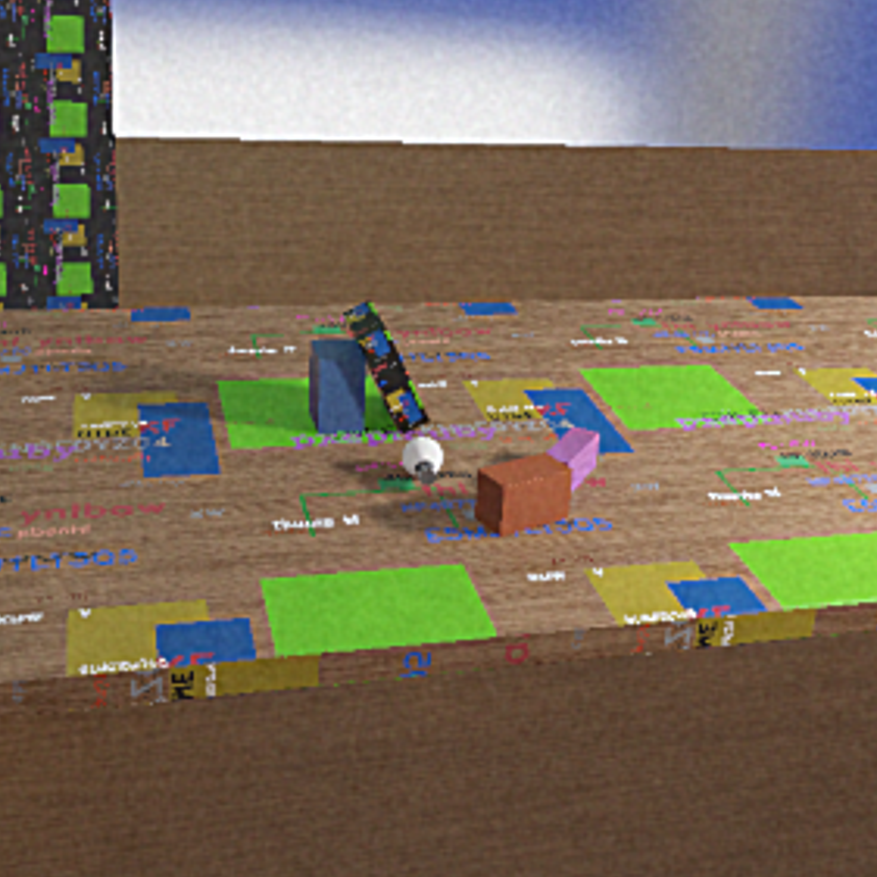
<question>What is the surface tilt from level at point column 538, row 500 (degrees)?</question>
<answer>about 90 degrees</answer>
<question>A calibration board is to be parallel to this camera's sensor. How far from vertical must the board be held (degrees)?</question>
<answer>about 25 degrees</answer>
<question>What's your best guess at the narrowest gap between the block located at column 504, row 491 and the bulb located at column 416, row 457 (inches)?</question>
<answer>about 1.9 inches</answer>
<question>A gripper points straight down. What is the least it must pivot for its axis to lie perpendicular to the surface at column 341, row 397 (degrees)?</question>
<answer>about 90 degrees</answer>
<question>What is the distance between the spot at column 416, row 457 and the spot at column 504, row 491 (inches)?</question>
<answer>about 4.4 inches</answer>
